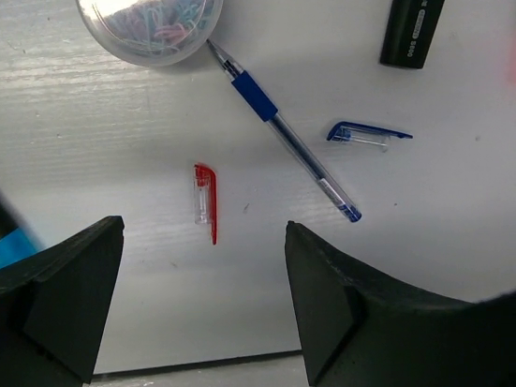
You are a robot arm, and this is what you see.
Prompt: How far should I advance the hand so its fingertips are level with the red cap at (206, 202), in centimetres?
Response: Around 5.1 cm forward.

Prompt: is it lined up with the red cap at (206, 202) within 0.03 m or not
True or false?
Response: False.

